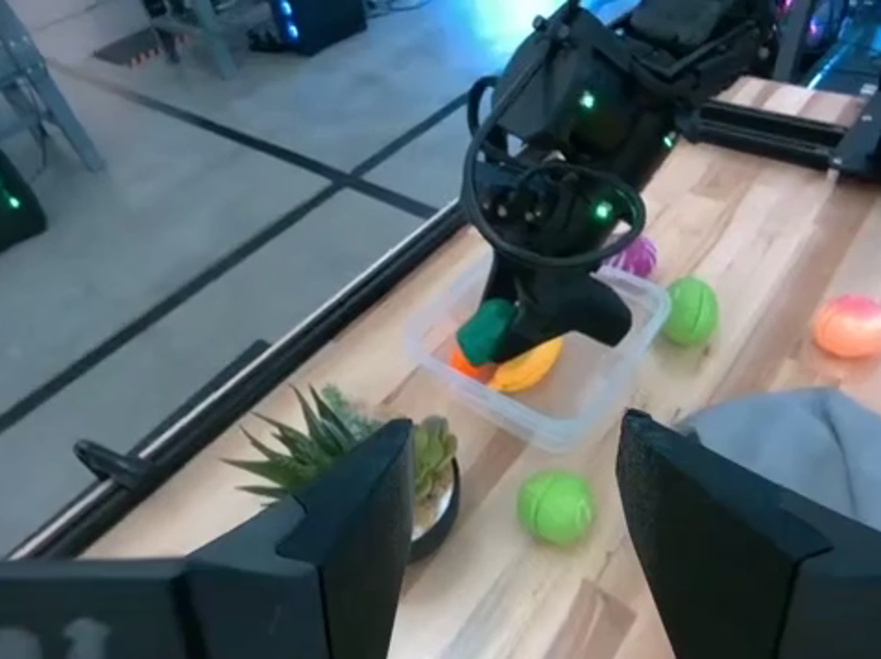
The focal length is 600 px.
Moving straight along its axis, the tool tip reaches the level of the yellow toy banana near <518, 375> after 14.3 inches.
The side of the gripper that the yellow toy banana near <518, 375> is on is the right.
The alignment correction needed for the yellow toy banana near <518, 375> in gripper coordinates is 1.6 inches to the right and 5.7 inches down.
